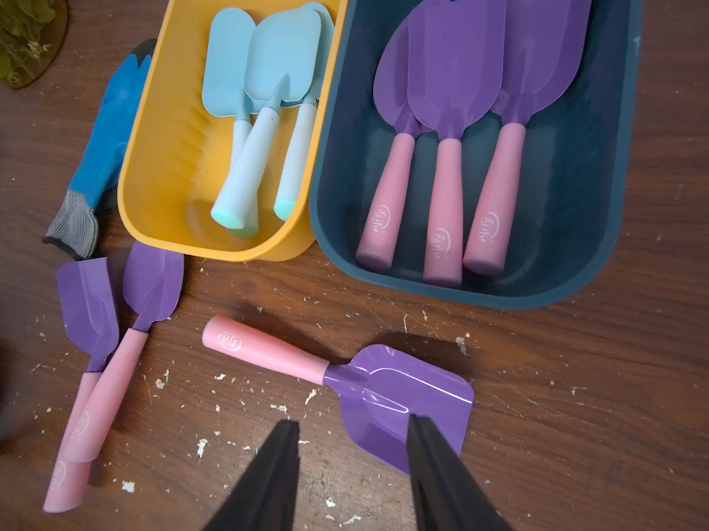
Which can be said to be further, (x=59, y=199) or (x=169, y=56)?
(x=59, y=199)

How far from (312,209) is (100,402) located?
0.246 metres

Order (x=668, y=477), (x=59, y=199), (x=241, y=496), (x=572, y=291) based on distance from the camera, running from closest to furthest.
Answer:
(x=241, y=496) < (x=572, y=291) < (x=668, y=477) < (x=59, y=199)

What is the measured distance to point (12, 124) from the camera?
40.6cm

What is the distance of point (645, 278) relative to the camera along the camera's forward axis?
201 millimetres

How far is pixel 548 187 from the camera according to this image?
0.219 metres

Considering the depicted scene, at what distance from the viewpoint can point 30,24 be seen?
37.7 centimetres

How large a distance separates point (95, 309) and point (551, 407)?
15.61 inches

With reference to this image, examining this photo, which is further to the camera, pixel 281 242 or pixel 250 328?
pixel 250 328

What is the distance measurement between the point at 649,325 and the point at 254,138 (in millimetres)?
300

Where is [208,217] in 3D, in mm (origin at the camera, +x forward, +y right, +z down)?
(280, -141, -43)

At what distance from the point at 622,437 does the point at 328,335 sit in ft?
0.650

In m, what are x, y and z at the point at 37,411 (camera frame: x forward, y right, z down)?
(0.297, -0.333, 0.142)

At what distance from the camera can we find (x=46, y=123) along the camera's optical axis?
0.387 m

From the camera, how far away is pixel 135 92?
30.8 cm

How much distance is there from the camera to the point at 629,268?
204 mm

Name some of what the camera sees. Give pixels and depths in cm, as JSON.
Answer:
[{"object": "purple shovel", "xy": [406, 395], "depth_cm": 20.6}]

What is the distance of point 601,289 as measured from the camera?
0.676 ft
